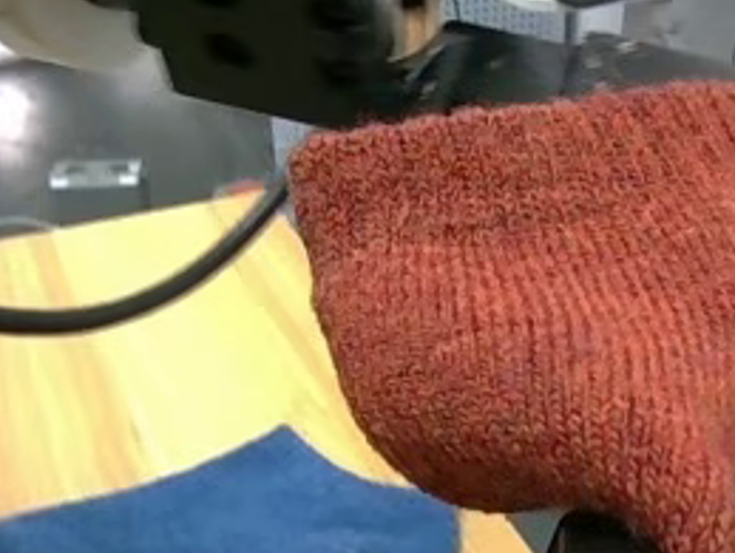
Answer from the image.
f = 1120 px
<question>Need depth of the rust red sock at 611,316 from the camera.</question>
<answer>Roughly 8.8 cm.</answer>
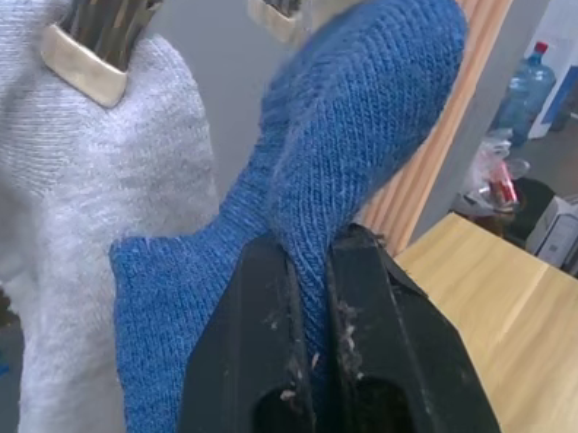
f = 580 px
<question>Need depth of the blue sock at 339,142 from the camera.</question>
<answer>Roughly 8.9 cm.</answer>
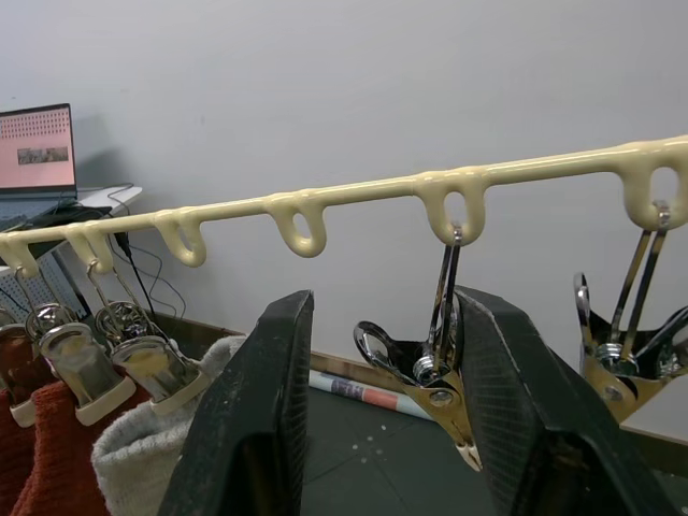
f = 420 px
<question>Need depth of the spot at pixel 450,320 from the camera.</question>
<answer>Roughly 10.9 cm.</answer>
